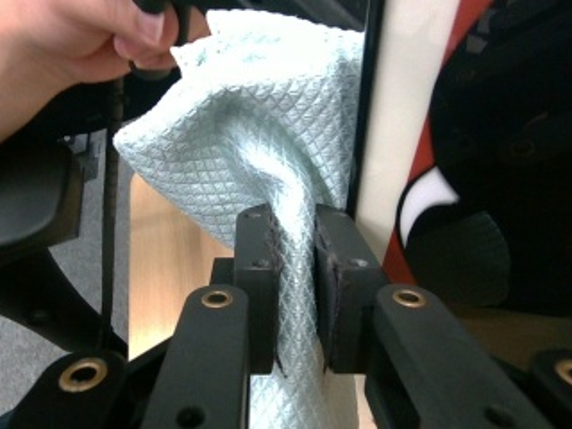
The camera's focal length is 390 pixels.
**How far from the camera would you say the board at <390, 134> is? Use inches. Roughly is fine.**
I'd estimate 4 in.

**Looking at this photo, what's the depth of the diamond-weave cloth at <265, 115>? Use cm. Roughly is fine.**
9 cm or so.

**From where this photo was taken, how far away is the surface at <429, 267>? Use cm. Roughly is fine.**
About 12 cm.

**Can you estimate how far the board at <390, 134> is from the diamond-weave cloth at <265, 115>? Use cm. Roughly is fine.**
Roughly 4 cm.

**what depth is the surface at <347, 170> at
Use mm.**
The depth is 97 mm.

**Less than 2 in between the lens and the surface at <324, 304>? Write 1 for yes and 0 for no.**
0

